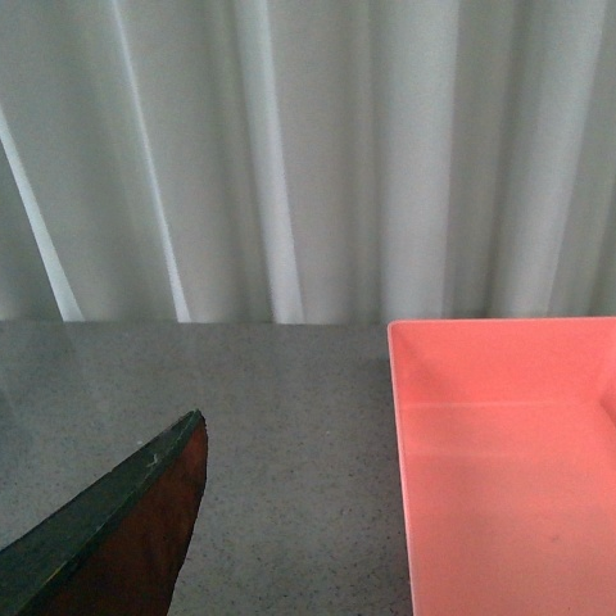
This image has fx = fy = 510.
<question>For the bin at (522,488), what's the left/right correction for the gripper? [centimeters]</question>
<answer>13.0 cm to the right.</answer>
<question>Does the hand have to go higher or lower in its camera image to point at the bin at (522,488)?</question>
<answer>Down.</answer>
